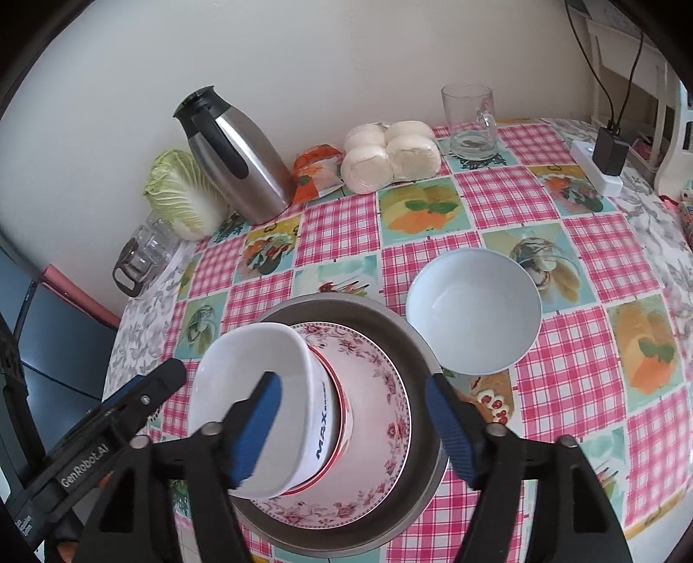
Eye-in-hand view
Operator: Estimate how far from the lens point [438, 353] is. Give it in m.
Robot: 0.207 metres
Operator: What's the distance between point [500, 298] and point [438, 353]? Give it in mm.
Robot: 77 millimetres
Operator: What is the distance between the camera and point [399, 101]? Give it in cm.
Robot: 41.0 centimetres
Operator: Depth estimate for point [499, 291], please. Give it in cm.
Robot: 21.0 centimetres
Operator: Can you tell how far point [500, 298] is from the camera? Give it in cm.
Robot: 21.0 centimetres
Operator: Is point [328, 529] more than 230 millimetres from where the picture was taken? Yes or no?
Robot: no
